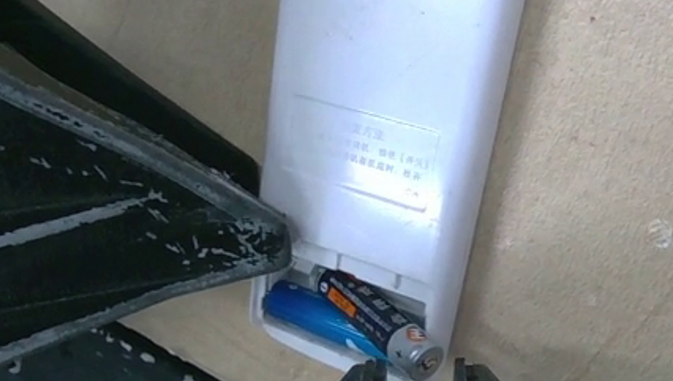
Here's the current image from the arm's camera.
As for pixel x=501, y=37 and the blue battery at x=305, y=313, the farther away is the blue battery at x=305, y=313.
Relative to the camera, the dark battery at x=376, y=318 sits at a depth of 160 millimeters.
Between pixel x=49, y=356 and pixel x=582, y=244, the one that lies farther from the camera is pixel x=49, y=356.
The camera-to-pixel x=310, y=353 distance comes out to 180 millimeters.
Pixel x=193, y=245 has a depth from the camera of 153 millimeters.
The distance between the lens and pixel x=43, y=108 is 128 millimeters.
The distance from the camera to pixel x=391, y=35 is 148 millimeters.
